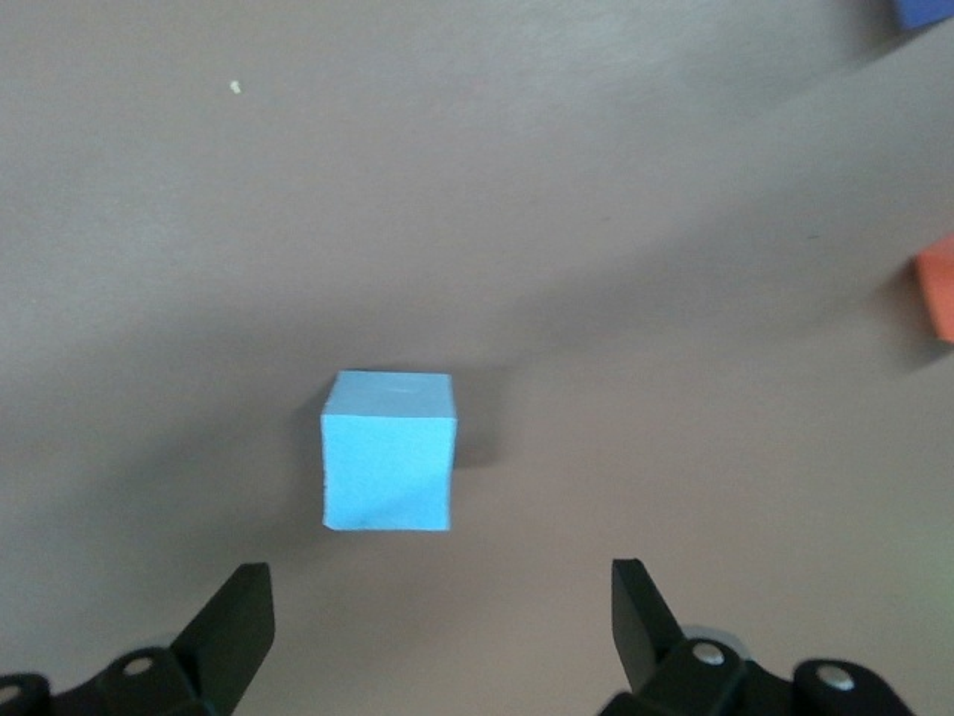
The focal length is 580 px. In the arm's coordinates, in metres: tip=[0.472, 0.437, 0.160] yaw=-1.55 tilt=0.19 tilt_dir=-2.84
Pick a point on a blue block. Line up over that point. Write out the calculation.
Blue block: at (389, 424)
Where the gripper would land: (441, 430)
Offset right in the image: about -0.023 m
Offset up in the image: about 0.004 m
Image right, in the arm's axes = (cos(yaw), sin(yaw)) = (cos(-1.55), sin(-1.55)) = (0.021, -1.000)
Image up, in the arm's axes = (-sin(yaw), cos(yaw)) = (1.000, 0.021)
Move = offset right * image right + offset up * image up = -0.023 * (0.021, -1.000) + 0.004 * (1.000, 0.021) = (0.004, 0.023) m
Goal = tip + move = (0.472, 0.437) + (0.004, 0.023) = (0.476, 0.460) m
Distance to move = sqrt(0.004^2 + 0.023^2) = 0.023 m
Lined up to begin with (within 0.02 m)? 0.023 >= 0.02, so no
